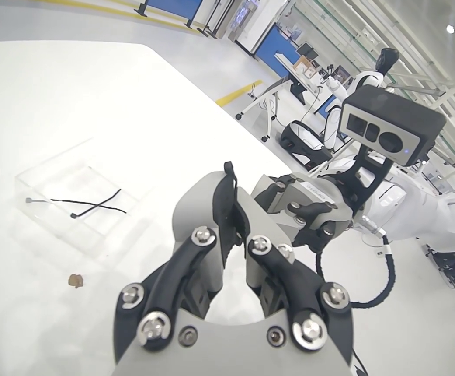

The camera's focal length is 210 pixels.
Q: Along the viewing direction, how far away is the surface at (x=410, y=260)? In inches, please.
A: 114.4
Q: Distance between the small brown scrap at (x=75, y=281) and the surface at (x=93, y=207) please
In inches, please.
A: 3.3
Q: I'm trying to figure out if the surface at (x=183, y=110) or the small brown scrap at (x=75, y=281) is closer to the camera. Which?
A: small brown scrap at (x=75, y=281)
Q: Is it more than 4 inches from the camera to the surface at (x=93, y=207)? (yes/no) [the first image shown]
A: Yes
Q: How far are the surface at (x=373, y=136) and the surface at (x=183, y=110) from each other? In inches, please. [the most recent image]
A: 16.8
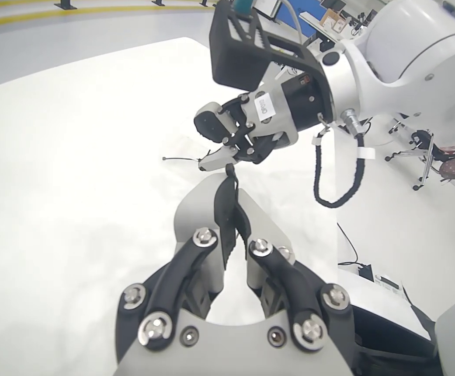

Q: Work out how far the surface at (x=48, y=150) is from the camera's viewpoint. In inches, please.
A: 10.3
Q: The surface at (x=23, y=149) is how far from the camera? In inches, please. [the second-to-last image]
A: 9.1
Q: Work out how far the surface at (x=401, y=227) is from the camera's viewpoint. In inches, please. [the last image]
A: 69.6
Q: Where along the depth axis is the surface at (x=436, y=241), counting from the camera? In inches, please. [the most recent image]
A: 73.2
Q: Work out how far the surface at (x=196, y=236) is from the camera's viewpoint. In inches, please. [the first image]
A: 3.5
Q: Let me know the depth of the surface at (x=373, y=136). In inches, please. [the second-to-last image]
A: 6.3
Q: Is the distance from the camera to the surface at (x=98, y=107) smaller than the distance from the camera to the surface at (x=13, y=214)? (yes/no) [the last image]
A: No
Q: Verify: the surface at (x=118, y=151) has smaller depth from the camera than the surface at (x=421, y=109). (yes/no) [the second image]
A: No
